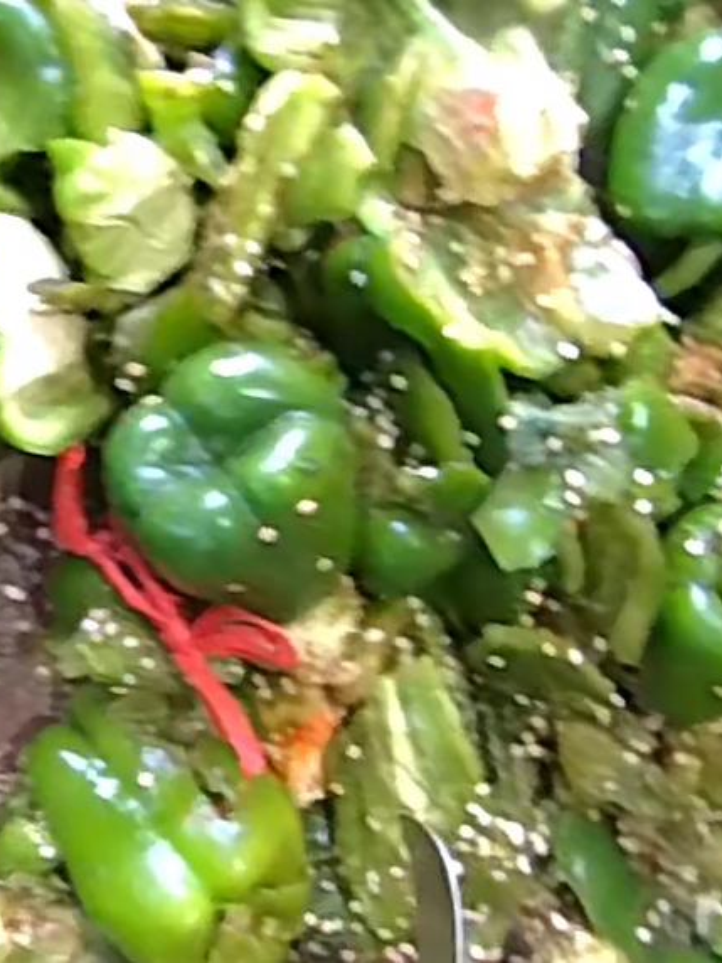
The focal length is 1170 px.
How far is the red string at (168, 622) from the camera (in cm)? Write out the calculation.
Edge pixels: (50, 490), (270, 764)
True size ≈ 10.0 cm
Size in pixels = sqrt((270 - 50)^2 + (764 - 490)^2) = 351 px
Distance = focal length * true size / size in pixels = 1170 * 10.0 / 351 = 33.3 cm
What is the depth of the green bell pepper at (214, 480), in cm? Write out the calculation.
Edge pixels: (268, 344), (270, 619)
True size ≈ 7.6 cm
Size in pixels = sqrt((270 - 268)^2 + (619 - 344)^2) = 275 px
Distance = focal length * true size / size in pixels = 1170 * 7.6 / 275 = 32.3 cm
